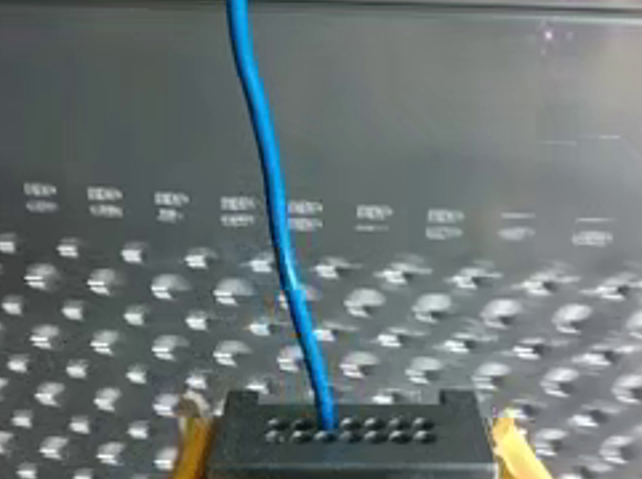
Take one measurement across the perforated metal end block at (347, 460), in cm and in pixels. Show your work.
Physical size ≈ 4.1 cm
Endpoints: (209, 460), (494, 460)
Size in pixels = 494 − 209 = 285 px
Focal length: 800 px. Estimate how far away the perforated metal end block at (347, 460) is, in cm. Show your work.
Depth = focal length × physical size ÷ size in pixels = 800 × 4.1 ÷ 285 = 11.5 cm
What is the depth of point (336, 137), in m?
0.220
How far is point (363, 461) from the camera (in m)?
0.114
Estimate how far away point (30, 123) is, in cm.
23.2
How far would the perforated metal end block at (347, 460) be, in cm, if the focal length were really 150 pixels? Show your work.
Depth = focal length × physical size ÷ size in pixels = 150 × 4.1 ÷ 285 = 2.2 cm
